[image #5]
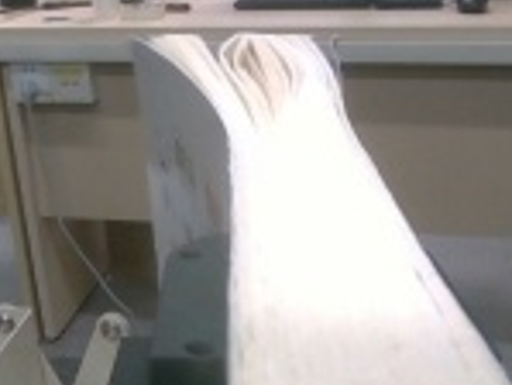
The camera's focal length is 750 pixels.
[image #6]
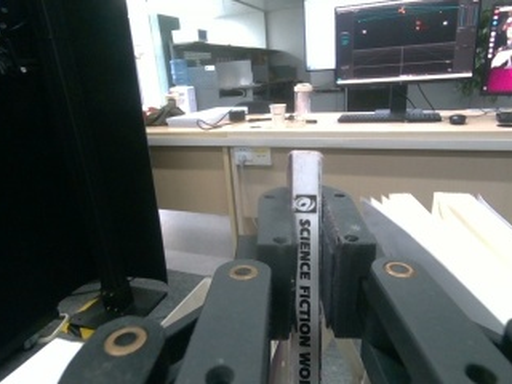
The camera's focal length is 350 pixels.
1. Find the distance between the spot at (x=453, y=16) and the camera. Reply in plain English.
Approximately 1444 mm.
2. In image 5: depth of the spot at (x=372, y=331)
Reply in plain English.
Approximately 80 mm.
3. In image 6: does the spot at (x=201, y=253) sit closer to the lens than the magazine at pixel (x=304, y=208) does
nope
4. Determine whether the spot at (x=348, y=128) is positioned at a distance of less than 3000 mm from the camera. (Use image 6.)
yep
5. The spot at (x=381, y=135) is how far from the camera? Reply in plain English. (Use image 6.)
Approximately 1312 mm.
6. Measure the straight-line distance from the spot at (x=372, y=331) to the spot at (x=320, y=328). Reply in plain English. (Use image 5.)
Looks like 6 mm.
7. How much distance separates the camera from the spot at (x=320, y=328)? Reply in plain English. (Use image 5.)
I'd say 80 mm.
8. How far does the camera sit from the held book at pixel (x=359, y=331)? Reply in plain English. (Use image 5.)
The depth is 79 mm.
